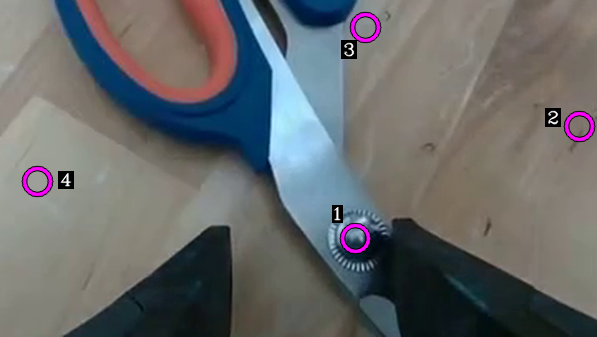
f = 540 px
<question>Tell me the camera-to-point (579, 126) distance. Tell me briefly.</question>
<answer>Depth: 3.8in.</answer>
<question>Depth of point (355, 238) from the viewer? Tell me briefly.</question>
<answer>That's 3.4in.</answer>
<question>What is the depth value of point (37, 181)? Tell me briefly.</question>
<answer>Its depth is about 3.2in.</answer>
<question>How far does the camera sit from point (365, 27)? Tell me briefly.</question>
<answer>It's roughly 3.8in from the lens.</answer>
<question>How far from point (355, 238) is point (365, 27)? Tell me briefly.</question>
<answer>My estimate is 1.5in.</answer>
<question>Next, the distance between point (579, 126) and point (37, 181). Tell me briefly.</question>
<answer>Best guess: 3.6in.</answer>
